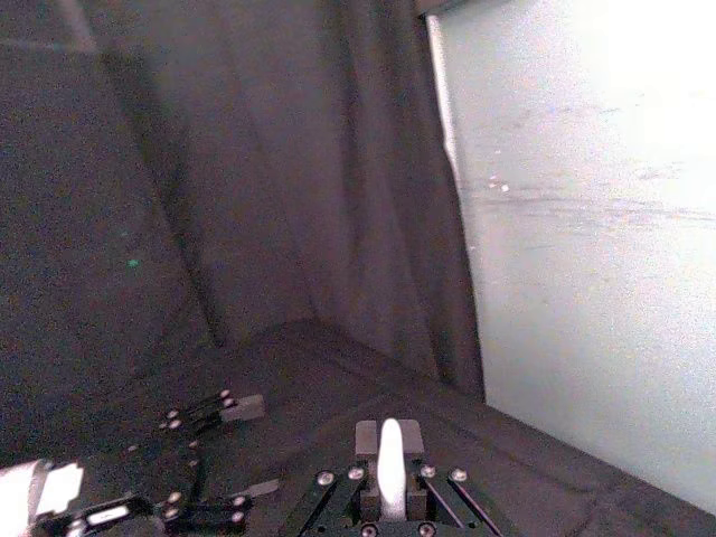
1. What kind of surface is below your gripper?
It is a surface covered with dark fabric.
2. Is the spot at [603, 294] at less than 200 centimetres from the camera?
yep
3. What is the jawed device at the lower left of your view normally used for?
It is a robot gripper, normally used for grasping and holding objects.
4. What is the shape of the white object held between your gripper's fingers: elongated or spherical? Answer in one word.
Elongated
